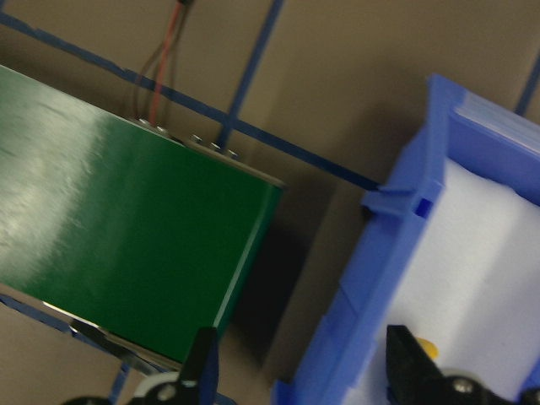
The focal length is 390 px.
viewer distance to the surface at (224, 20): 35.5 cm.
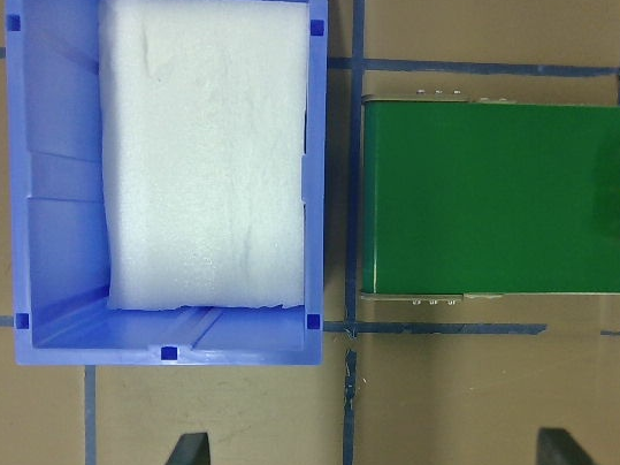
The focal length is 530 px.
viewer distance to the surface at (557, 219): 41.8 cm.
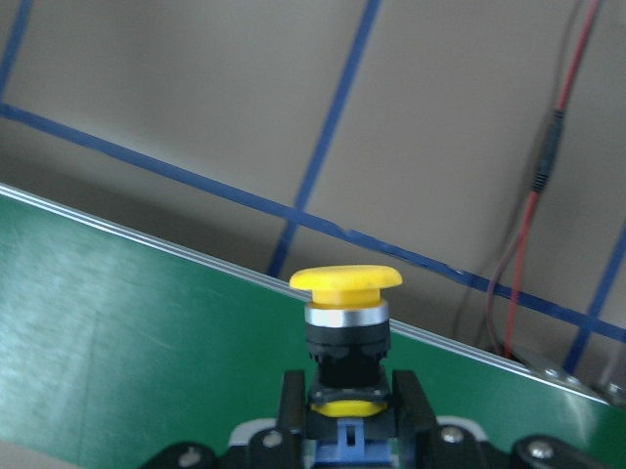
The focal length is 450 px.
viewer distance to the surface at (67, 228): 27.7 cm.
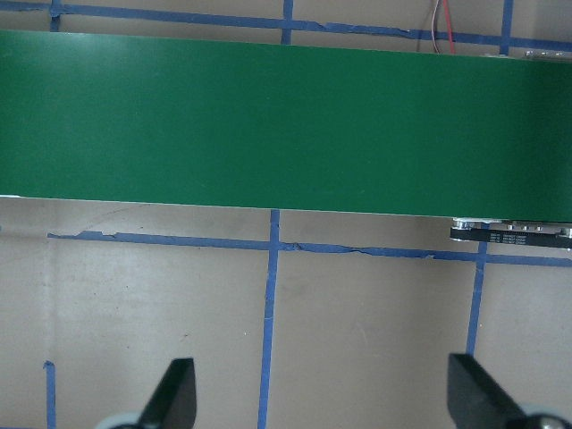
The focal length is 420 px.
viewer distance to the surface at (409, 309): 48.3 cm.
